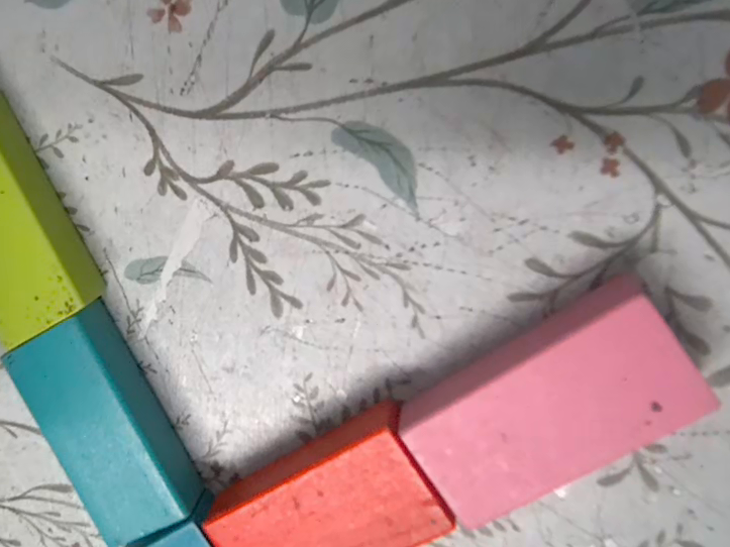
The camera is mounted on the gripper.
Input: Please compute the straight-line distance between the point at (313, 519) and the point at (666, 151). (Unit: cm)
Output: 11
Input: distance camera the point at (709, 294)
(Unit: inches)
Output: 7
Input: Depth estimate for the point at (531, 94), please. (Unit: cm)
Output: 16
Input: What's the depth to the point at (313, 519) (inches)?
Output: 7
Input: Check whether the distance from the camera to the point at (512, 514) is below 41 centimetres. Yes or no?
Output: Yes
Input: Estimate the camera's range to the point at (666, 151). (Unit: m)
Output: 0.16
